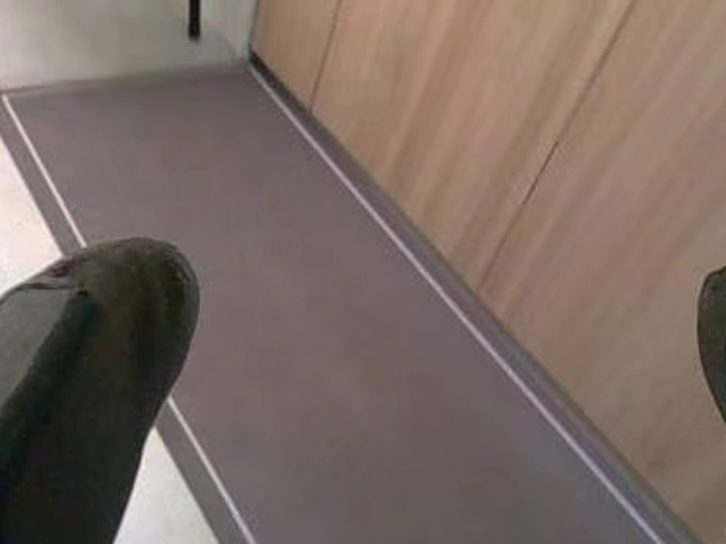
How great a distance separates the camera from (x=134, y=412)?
0.301 ft

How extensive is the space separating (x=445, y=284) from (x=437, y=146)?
0.21m

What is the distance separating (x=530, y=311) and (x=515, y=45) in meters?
0.37

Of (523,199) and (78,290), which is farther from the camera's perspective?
(523,199)

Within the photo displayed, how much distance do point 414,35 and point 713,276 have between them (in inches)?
42.44

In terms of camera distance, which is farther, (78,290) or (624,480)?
(624,480)

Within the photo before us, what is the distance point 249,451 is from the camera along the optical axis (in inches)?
36.29

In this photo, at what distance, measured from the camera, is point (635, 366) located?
992mm

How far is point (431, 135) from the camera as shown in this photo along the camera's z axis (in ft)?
3.80

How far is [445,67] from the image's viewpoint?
1.09 m

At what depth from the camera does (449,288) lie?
1190 millimetres

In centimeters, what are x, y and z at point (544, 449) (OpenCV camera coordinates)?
(23.8, 23.2, 104.2)

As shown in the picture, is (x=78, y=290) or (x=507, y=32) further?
(x=507, y=32)

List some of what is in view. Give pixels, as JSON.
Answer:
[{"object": "grey mat", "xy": [385, 408]}]

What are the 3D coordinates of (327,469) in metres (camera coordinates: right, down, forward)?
(-0.041, 0.228, 0.931)

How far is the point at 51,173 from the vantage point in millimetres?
1129

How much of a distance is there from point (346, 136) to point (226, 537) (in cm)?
70.4

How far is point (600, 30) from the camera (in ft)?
2.90
